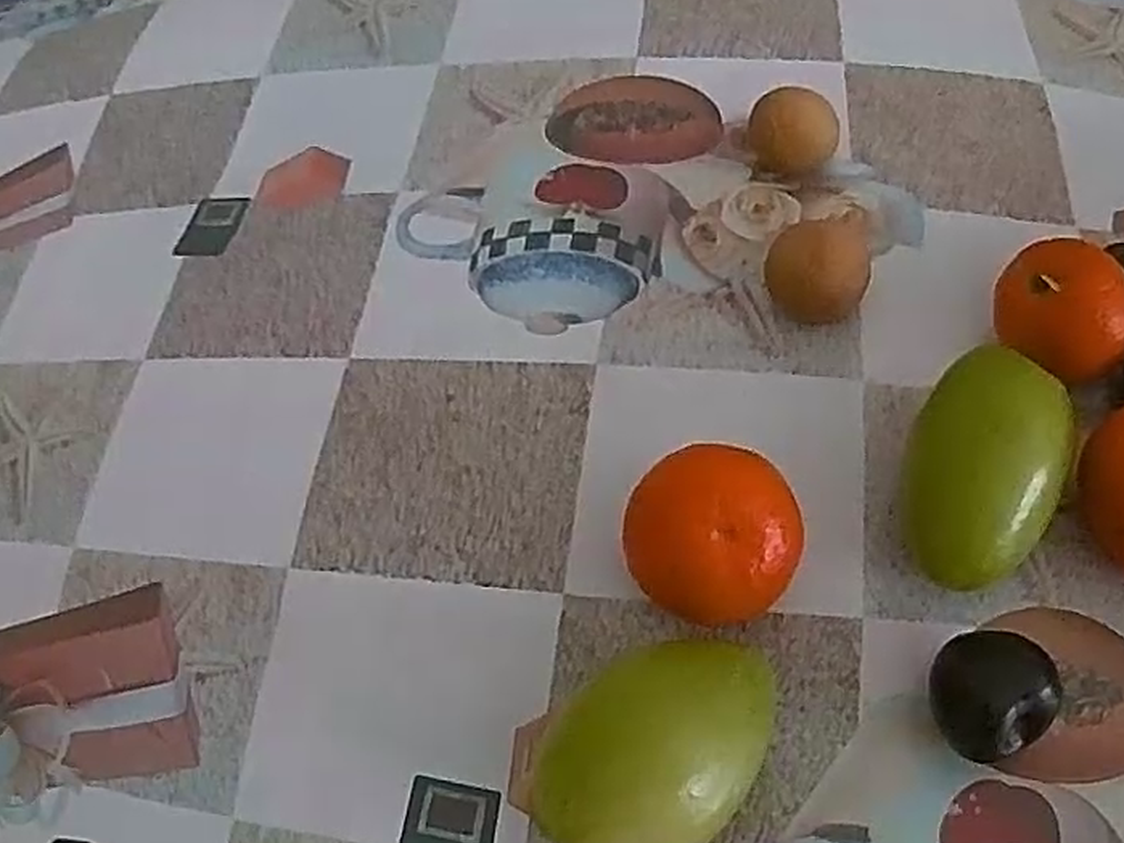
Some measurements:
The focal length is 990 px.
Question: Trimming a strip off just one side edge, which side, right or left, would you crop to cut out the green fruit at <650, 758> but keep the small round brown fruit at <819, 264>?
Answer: Left

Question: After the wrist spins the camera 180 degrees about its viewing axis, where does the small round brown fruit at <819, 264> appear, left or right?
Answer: Left

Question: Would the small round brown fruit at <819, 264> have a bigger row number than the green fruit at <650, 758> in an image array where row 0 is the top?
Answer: No

